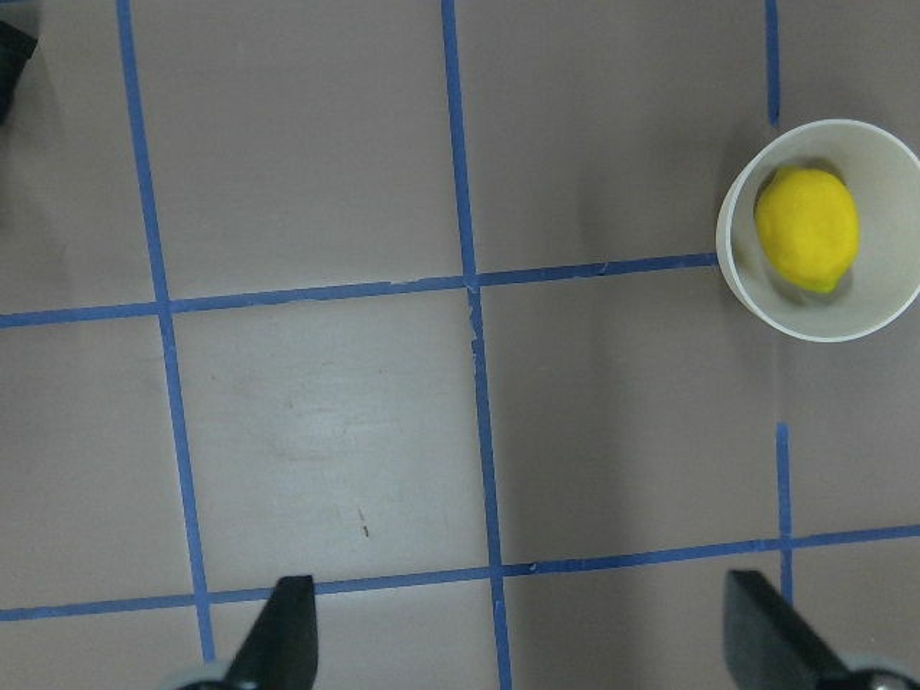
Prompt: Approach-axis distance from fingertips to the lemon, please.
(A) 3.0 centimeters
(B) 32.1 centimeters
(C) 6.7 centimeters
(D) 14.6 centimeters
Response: B

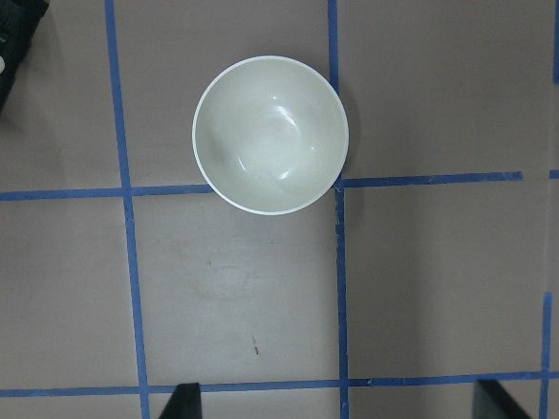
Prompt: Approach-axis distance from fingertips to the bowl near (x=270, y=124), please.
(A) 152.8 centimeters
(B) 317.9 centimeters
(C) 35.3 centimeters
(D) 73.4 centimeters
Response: C

